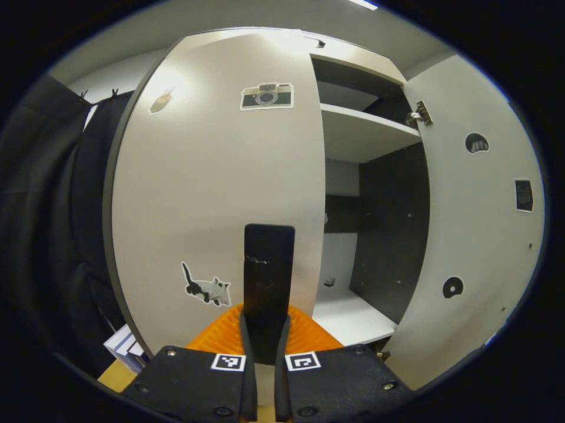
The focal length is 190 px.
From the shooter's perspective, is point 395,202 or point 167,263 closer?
point 167,263

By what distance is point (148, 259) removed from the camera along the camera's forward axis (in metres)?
0.162

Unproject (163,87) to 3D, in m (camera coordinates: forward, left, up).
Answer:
(0.167, 0.159, 0.201)

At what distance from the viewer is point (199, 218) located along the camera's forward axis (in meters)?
0.161

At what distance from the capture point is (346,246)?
21.52 inches

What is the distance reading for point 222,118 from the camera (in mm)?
163

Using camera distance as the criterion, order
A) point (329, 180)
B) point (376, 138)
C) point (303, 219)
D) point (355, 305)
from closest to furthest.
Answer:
point (303, 219) → point (376, 138) → point (355, 305) → point (329, 180)

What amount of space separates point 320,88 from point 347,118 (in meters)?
0.207

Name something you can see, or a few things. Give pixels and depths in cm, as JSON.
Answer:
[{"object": "shelf", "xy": [361, 133], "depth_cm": 30.1}]

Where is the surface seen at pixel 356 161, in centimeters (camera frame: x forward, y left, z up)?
(50.1, -21.9, 16.3)

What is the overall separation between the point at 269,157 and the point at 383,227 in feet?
1.257

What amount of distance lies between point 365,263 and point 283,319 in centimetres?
45.3

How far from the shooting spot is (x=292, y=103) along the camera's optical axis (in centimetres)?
16.1

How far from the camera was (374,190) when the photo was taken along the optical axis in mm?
463

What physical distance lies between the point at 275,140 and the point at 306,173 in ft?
0.148

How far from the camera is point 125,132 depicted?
0.165 m

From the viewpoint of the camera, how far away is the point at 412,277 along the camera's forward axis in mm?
291

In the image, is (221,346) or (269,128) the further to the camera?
(269,128)
